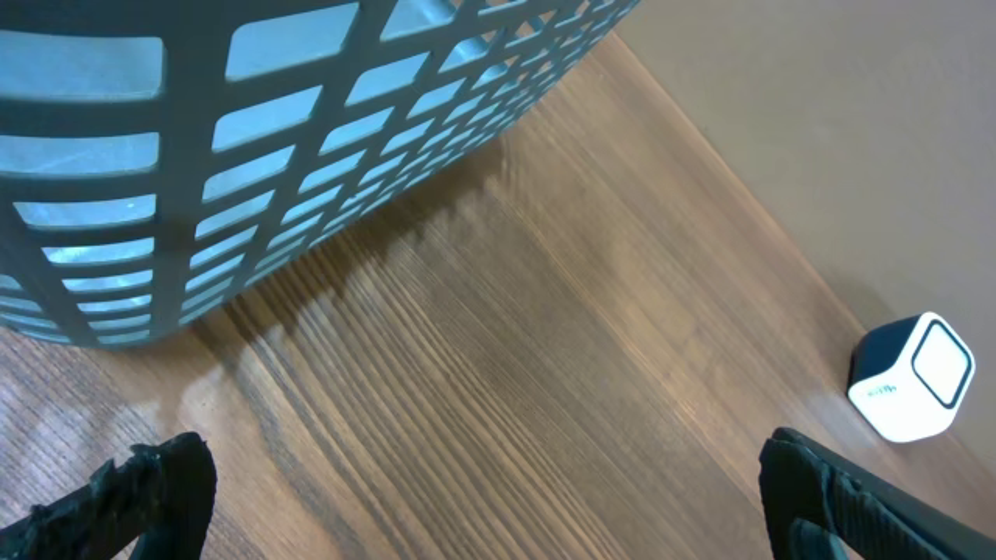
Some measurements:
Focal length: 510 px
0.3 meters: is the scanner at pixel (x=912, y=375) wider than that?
no
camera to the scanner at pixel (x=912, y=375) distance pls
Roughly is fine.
That's 53 centimeters.
